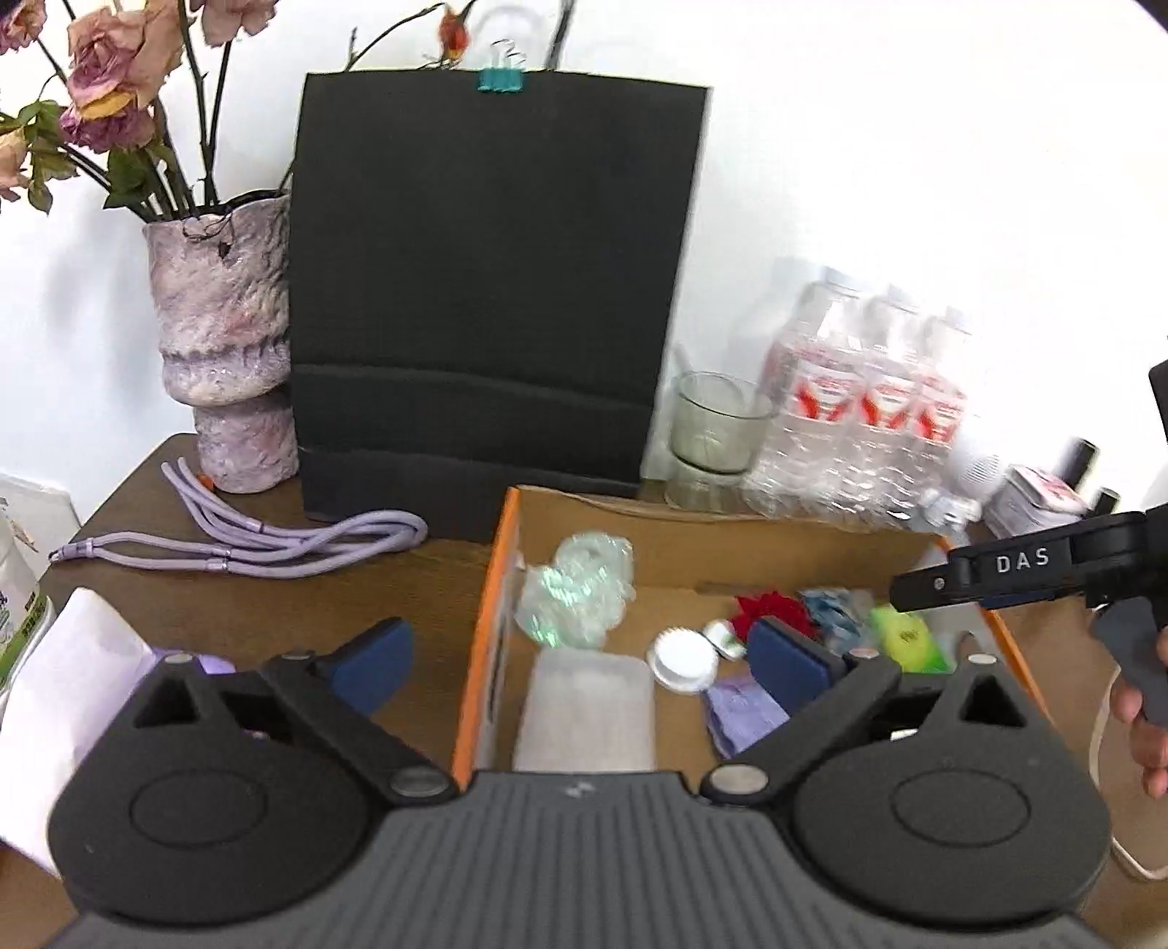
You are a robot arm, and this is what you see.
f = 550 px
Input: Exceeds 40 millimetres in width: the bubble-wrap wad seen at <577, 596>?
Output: yes
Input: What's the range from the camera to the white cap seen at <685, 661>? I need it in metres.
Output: approx. 0.309 metres
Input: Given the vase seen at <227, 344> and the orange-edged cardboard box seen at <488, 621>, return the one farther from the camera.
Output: the vase
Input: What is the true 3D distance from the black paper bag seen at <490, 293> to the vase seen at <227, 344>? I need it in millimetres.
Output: approx. 197 millimetres
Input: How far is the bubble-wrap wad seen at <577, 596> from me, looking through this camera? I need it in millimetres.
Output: approx. 301 millimetres
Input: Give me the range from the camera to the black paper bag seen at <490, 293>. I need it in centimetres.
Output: approx. 31.1 centimetres
